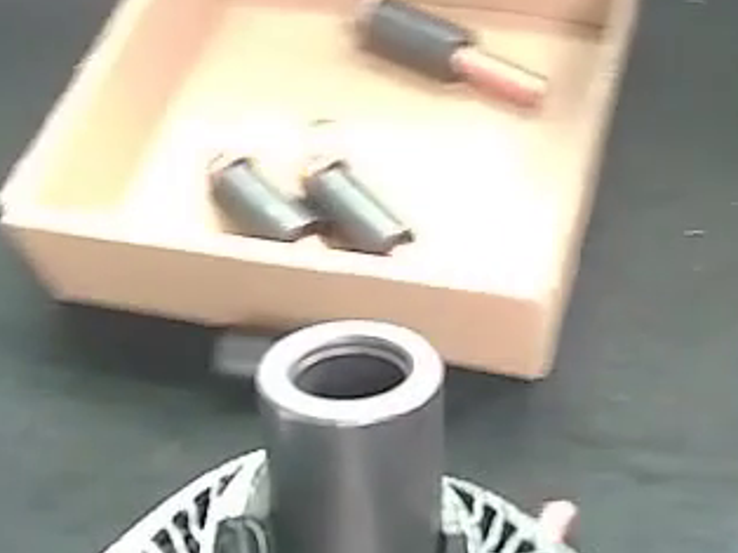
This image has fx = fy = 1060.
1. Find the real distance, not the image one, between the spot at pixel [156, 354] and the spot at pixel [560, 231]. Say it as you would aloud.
Five inches.
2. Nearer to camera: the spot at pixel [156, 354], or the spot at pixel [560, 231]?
The spot at pixel [560, 231].
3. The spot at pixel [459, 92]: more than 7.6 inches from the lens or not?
Yes.
